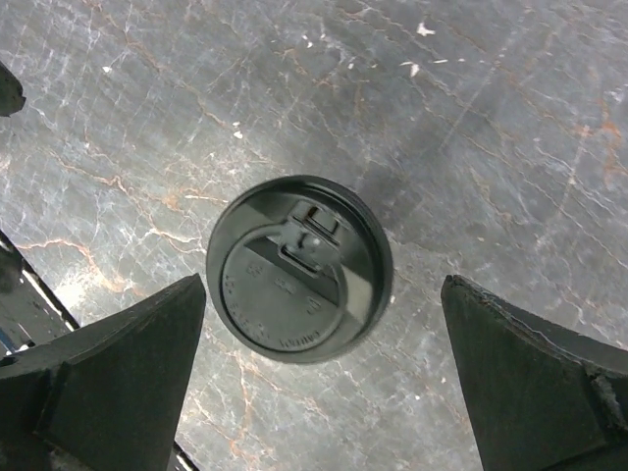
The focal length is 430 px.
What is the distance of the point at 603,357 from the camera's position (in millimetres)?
75

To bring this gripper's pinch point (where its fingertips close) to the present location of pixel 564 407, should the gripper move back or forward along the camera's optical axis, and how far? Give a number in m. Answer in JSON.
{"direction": "back", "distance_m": 0.076}

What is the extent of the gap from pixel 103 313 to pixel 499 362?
0.34 m

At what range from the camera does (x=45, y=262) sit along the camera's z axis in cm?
35.3

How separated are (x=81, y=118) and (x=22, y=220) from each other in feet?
0.33

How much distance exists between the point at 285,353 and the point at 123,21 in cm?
26.5

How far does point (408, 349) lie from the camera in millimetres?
313

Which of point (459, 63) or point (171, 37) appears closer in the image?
point (459, 63)

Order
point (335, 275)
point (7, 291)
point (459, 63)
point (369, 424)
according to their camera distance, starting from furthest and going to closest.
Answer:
point (369, 424), point (459, 63), point (335, 275), point (7, 291)

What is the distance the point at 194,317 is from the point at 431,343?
0.22 metres

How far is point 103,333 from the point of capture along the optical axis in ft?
0.31

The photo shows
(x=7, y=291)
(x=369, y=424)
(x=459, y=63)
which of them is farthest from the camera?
(x=369, y=424)

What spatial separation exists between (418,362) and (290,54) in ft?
0.78

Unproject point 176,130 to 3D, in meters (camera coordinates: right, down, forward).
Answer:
(-0.101, -0.077, 0.314)

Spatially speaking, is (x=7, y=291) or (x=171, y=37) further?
(x=171, y=37)

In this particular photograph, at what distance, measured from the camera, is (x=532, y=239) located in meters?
0.28

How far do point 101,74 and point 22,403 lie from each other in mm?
314

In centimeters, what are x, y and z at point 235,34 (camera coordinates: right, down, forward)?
(-5.4, -13.9, 29.5)

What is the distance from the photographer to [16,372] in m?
0.07

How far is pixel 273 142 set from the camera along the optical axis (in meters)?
0.30

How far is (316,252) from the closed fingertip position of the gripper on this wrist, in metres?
0.04

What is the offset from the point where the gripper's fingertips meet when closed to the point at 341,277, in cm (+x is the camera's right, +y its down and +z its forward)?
(0.9, 0.1, 3.4)

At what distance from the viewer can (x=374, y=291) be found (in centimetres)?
18.5

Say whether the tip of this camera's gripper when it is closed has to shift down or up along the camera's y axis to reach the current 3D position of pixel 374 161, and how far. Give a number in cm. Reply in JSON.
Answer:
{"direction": "up", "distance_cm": 6.9}

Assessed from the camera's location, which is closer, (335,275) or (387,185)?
(335,275)

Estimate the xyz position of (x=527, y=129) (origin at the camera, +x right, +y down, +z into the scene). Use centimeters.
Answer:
(14.0, -7.0, 27.3)

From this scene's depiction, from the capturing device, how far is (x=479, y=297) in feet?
0.38
